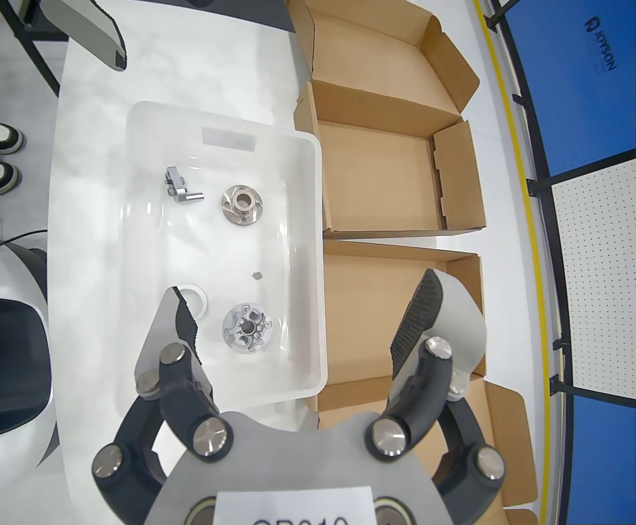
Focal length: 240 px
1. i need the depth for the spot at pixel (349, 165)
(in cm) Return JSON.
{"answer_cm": 41.0}
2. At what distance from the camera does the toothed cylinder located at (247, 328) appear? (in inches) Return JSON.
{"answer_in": 10.9}
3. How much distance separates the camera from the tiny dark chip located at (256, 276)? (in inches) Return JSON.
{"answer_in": 13.3}
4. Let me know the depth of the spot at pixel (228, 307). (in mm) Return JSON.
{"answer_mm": 320}
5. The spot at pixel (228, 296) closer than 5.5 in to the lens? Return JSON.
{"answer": false}
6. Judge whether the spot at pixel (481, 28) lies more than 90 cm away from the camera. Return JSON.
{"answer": true}
